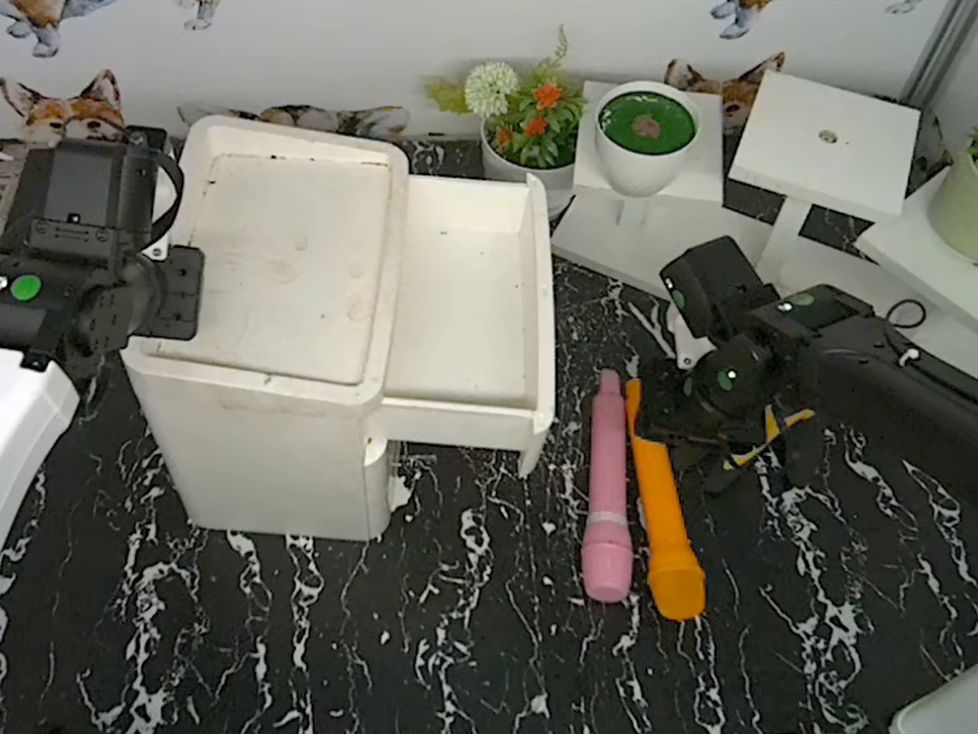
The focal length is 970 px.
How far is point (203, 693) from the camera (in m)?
0.826
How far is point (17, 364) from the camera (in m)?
0.483
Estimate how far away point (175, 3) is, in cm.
111.4
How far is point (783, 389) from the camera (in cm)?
65.3
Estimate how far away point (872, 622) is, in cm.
85.8
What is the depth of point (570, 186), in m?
0.990
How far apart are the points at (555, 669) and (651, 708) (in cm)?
8.4
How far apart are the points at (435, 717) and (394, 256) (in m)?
0.386
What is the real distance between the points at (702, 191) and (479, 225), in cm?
23.6
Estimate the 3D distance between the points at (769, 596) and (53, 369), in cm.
68.6
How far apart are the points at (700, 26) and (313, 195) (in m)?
0.543
